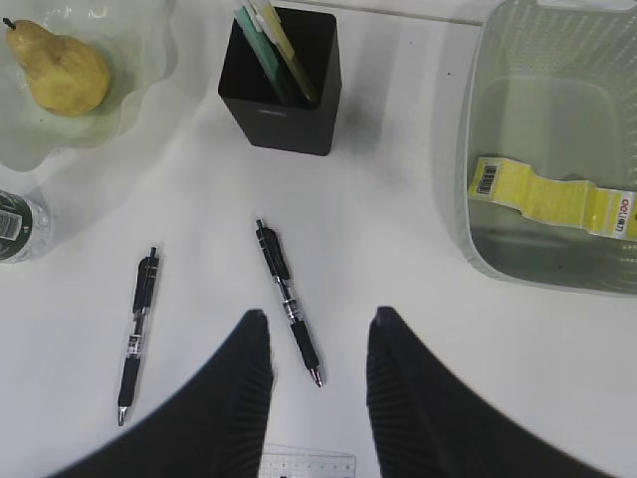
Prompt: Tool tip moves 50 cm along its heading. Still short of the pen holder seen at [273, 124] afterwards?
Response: No

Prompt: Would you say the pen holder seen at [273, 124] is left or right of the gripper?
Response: Left

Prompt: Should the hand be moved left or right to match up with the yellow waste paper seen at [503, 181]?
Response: Right

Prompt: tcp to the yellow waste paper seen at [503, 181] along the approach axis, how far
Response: Roughly 26.7 cm

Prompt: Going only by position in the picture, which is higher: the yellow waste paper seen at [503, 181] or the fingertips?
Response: The yellow waste paper seen at [503, 181]

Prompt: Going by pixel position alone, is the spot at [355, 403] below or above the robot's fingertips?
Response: Below

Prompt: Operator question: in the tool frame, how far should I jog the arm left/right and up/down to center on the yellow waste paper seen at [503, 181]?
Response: 15.5 cm to the right / 6.2 cm down

